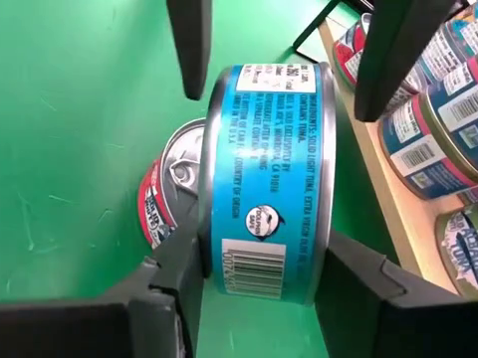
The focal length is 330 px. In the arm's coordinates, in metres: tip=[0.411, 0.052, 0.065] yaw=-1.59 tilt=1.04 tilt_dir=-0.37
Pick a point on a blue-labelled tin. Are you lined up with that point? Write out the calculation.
Blue-labelled tin: at (269, 170)
Going straight down, the gripper lands at: (255, 233)
Gap right in the picture ~ -0.015 m, after correcting for the viewing angle (in raw pixels, the point is right of the landing spot)
Gap up in the picture ~ 0.003 m
Picture right, in the arm's axes = (cos(yaw), sin(yaw)) = (cos(-1.59), sin(-1.59)) = (-0.019, -1.000)
Picture up, in the arm's axes = (-sin(yaw), cos(yaw)) = (1.000, -0.019)
Move = gap right * picture right + gap up * picture up = -0.015 * (-0.019, -1.000) + 0.003 * (1.000, -0.019) = (0.003, 0.015) m
Goal = tip + move = (0.411, 0.052) + (0.003, 0.015) = (0.414, 0.067) m
Distance to move = sqrt(0.003**2 + 0.015**2) = 0.015 m
Lined up (within 0.02 m)? 0.015 < 0.02, so yes
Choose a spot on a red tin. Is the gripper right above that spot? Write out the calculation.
Red tin: at (166, 194)
Going straight down, the gripper lands at: (255, 233)
Gap right in the picture ~ -0.020 m
Gap up in the picture ~ 0.028 m
Picture right, in the arm's axes = (cos(yaw), sin(yaw)) = (cos(-1.59), sin(-1.59)) = (-0.019, -1.000)
Picture up, in the arm's axes = (-sin(yaw), cos(yaw)) = (1.000, -0.019)
Move = gap right * picture right + gap up * picture up = -0.020 * (-0.019, -1.000) + 0.028 * (1.000, -0.019) = (0.028, 0.019) m
Goal = tip + move = (0.411, 0.052) + (0.028, 0.019) = (0.439, 0.071) m
Distance to move = sqrt(0.028**2 + 0.019**2) = 0.034 m
Lined up (within 0.02 m)? 0.034 >= 0.02, so no
